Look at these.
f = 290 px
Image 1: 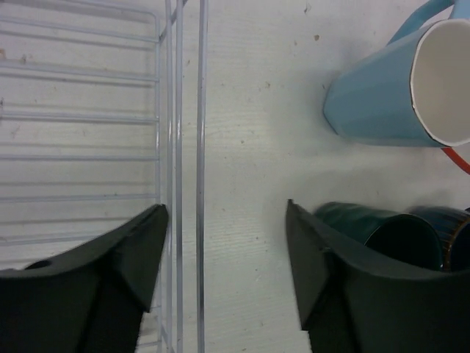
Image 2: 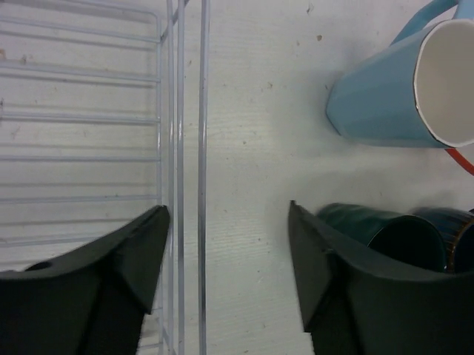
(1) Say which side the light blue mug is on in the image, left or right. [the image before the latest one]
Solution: Right.
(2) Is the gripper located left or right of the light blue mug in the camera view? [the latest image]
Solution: Left.
